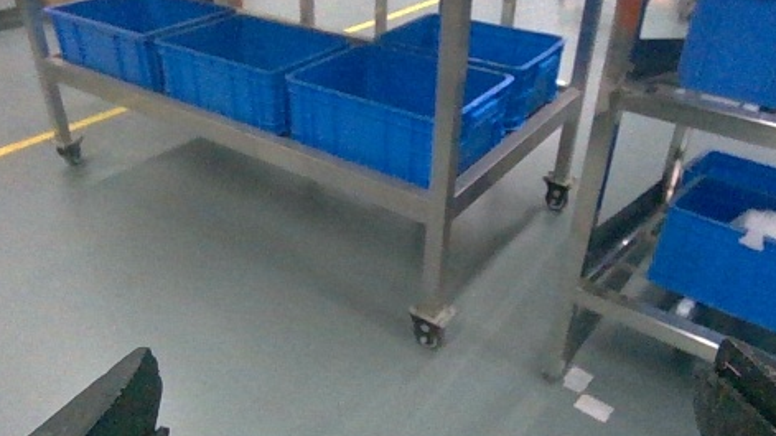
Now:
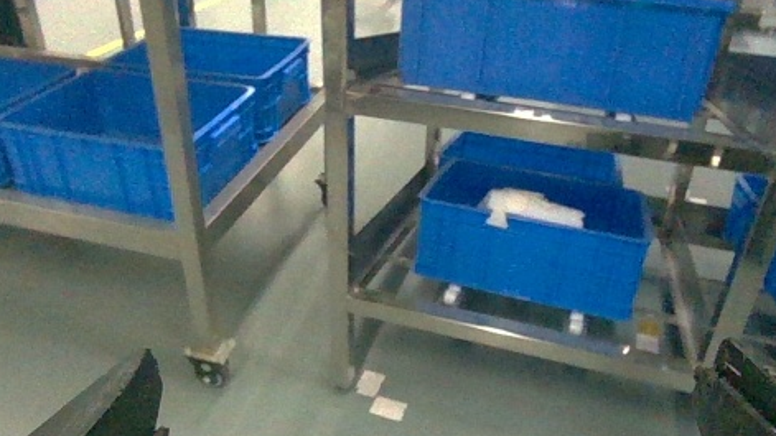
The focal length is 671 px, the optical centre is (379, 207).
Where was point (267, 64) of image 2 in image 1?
[525, 57]
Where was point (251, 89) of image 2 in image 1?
[510, 78]
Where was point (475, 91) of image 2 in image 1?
[758, 102]
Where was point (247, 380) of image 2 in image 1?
[459, 350]
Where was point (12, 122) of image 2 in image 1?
[300, 79]
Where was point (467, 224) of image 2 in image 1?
[716, 240]
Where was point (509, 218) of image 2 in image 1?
[767, 241]
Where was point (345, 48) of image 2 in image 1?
[630, 47]
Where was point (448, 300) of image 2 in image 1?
[681, 312]
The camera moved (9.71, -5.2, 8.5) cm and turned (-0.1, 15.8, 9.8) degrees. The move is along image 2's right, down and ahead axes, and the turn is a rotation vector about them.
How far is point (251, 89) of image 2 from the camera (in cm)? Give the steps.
Same point in image 1: (510, 78)
Lens distortion: small
Without the rotation = (510, 78) rotated by (0.1, -15.8, -9.8) degrees = (300, 74)
Shift in x = 300 − 251 = 49 px
Pixels from centre = 300 − 379 = -79 px
Depth = (focal length × move right − pixels from centre × move ahead) / shift = (671 × 9.71 − (-79) × 8.5) / 49 = (6515.41 − (-671.5)) / 49 = 7186.91 / 49 = 146.7 cm
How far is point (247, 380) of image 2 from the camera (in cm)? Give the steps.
Same point in image 1: (459, 350)
Lens distortion: small
Without the rotation = (459, 350) rotated by (0.1, -15.8, -9.8) degrees = (297, 349)
Shift in x = 297 − 247 = 50 px
Pixels from centre = 297 − 379 = -82 px
Depth = (focal length × move right − pixels from centre × move ahead) / shift = (671 × 9.71 − (-82) × 8.5) / 50 = (6515.41 − (-697)) / 50 = 7212.41 / 50 = 144.2 cm
